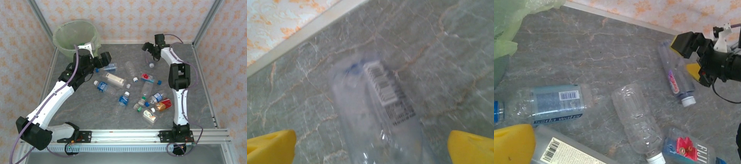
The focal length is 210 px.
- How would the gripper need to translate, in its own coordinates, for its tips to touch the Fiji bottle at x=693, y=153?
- 11.6cm to the right, 27.7cm down, 21.4cm forward
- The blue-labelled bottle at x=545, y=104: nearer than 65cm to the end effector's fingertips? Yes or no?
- yes
